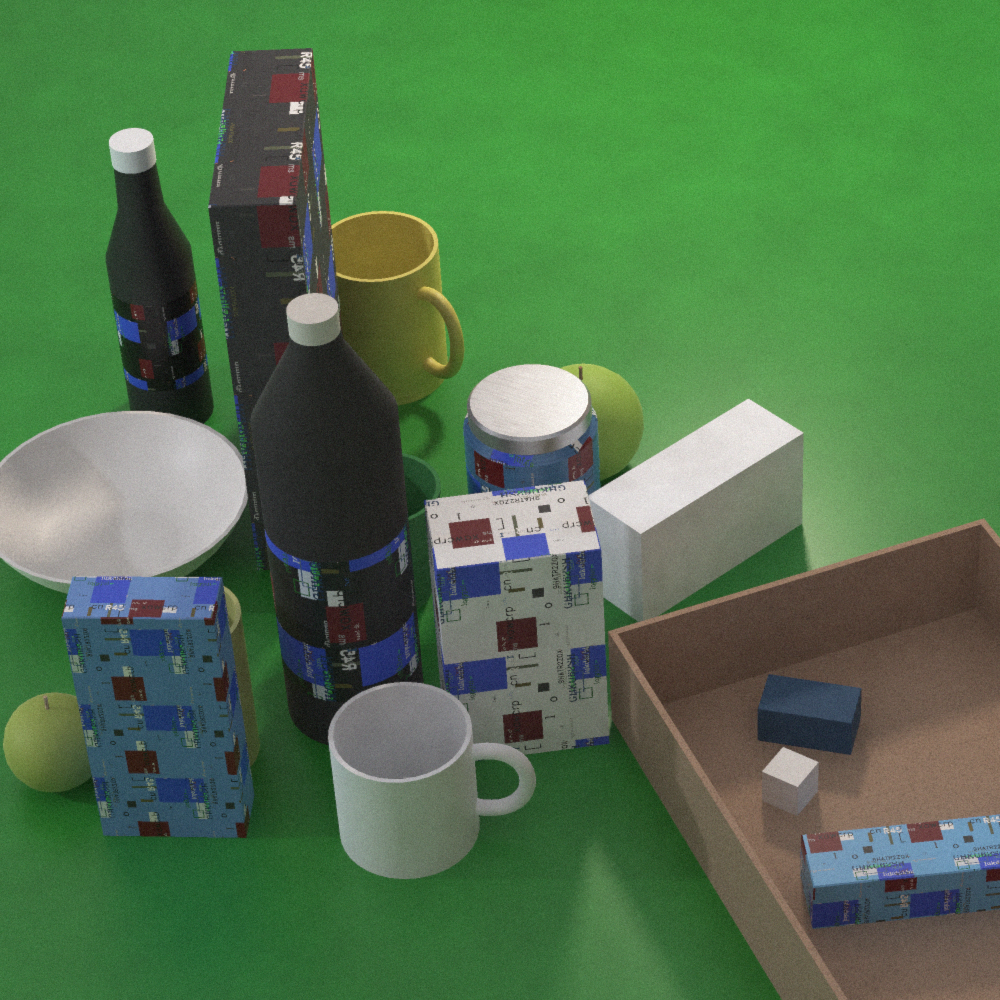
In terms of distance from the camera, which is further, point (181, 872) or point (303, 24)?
point (303, 24)

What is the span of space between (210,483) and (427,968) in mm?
456

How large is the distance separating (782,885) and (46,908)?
441 mm

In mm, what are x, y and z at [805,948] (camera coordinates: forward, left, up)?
(1668, -168, -247)

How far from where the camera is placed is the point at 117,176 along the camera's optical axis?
2.05 meters

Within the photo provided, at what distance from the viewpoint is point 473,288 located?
7.503ft

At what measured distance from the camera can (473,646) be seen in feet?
6.02

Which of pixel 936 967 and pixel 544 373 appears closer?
pixel 936 967

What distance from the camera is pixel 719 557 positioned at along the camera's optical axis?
200.9 centimetres

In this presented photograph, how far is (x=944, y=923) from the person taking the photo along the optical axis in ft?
5.81

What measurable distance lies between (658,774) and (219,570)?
1.211ft

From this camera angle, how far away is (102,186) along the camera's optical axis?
2420 mm

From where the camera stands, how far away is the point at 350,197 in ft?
7.84

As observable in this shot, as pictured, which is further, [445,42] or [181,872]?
[445,42]

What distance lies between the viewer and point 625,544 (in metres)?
1.96

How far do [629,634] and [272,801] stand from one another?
0.24 meters

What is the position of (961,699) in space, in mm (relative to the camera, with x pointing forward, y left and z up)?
(1913, -291, -126)
